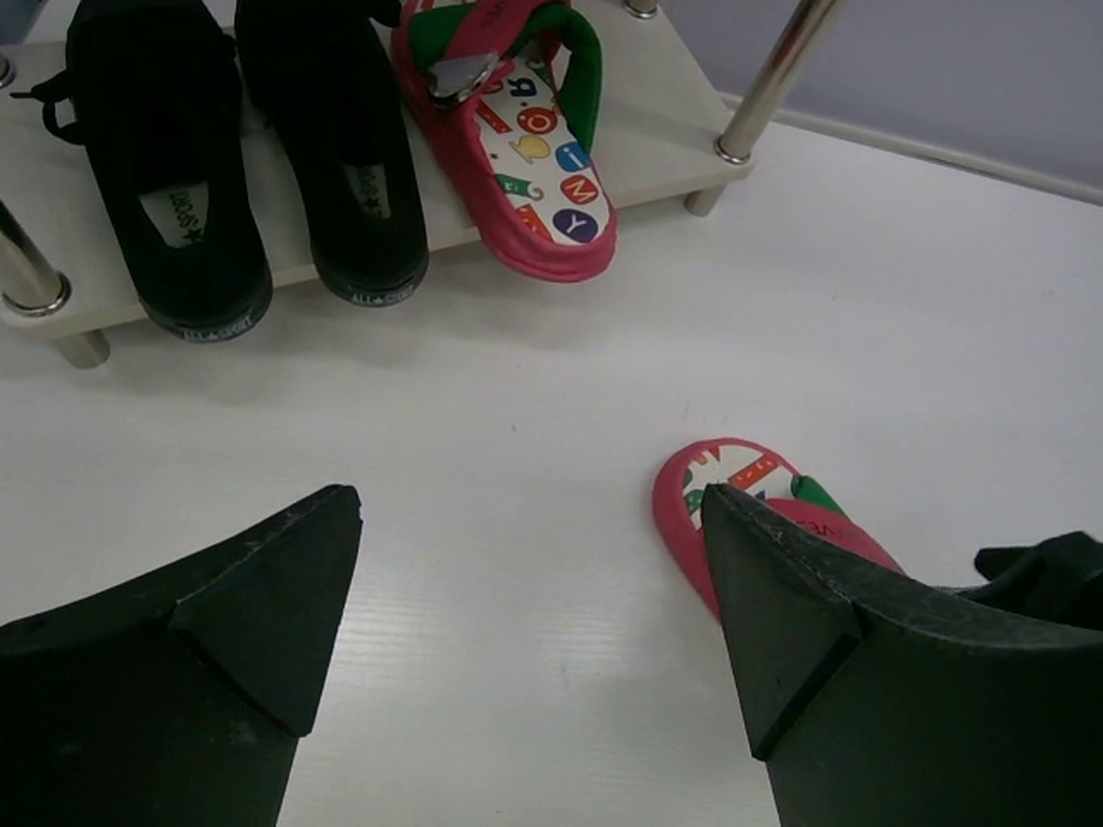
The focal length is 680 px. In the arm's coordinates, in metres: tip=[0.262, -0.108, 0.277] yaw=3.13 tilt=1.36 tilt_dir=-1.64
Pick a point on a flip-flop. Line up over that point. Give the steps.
Flip-flop: pixel (507, 130)
Going straight down, the gripper lands at: (437, 658)
Offset right in the picture ≈ 0.014 m
Offset up in the picture ≈ 0.300 m
Picture right, in the arm's axes = (cos(yaw), sin(yaw)) = (cos(3.13), sin(3.13)) = (-1.000, 0.012)
Picture up, in the arm's axes = (-sin(yaw), cos(yaw)) = (-0.012, -1.000)
Move = offset right · picture right + offset up · picture up = 0.014 · (-1.000, 0.012) + 0.300 · (-0.012, -1.000) = (-0.018, -0.300) m
New position = tip + move = (0.262, -0.108) + (-0.018, -0.300) = (0.244, -0.408) m
Length of the move = √((-0.018)² + (-0.300)²) = 0.301 m
Lined up to begin with (within 0.02 m)? 0.301 ≥ 0.02, so no
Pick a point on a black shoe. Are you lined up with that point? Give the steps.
Black shoe: pixel (316, 68)
Going straight down, the gripper lands at: (437, 658)
Offset right in the picture ≈ -0.103 m
Offset up in the picture ≈ 0.310 m
Picture right, in the arm's axes = (cos(yaw), sin(yaw)) = (cos(3.13), sin(3.13)) = (-1.000, 0.012)
Picture up, in the arm's axes = (-sin(yaw), cos(yaw)) = (-0.012, -1.000)
Move = offset right · picture right + offset up · picture up = -0.103 · (-1.000, 0.012) + 0.310 · (-0.012, -1.000) = (0.099, -0.311) m
New position = tip + move = (0.262, -0.108) + (0.099, -0.311) = (0.361, -0.419) m
Length of the move = √(0.099² + (-0.311)²) = 0.326 m
Lined up (within 0.02 m)? 0.326 ≥ 0.02, so no
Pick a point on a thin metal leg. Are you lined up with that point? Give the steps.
Thin metal leg: pixel (37, 292)
Going straight down, the gripper lands at: (437, 658)
Offset right in the picture ≈ -0.218 m
Offset up in the picture ≈ 0.159 m
Picture right, in the arm's axes = (cos(yaw), sin(yaw)) = (cos(3.13), sin(3.13)) = (-1.000, 0.012)
Picture up, in the arm's axes = (-sin(yaw), cos(yaw)) = (-0.012, -1.000)
Move = offset right · picture right + offset up · picture up = -0.218 · (-1.000, 0.012) + 0.159 · (-0.012, -1.000) = (0.216, -0.162) m
New position = tip + move = (0.262, -0.108) + (0.216, -0.162) = (0.478, -0.270) m
Length of the move = √(0.216² + (-0.162)²) = 0.270 m
Lined up (within 0.02 m)? 0.270 ≥ 0.02, so no
